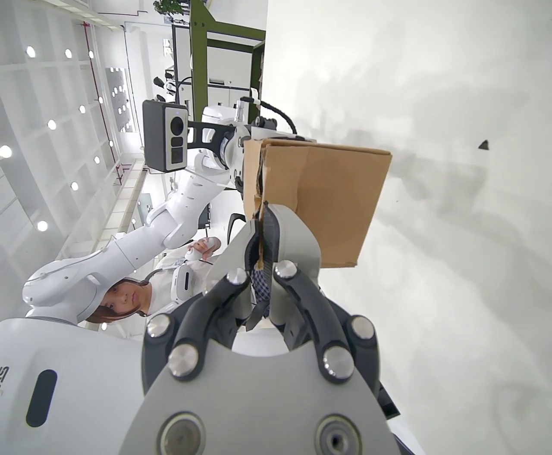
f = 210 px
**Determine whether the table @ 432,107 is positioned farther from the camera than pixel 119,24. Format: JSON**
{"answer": false}

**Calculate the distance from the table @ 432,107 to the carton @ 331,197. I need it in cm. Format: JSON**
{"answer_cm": 14.5}

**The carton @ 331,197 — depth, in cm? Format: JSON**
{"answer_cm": 13.6}

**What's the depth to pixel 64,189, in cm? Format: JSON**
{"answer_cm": 432.4}

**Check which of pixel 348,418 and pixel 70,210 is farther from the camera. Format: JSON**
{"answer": "pixel 70,210"}

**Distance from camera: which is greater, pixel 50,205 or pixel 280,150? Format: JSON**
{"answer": "pixel 50,205"}

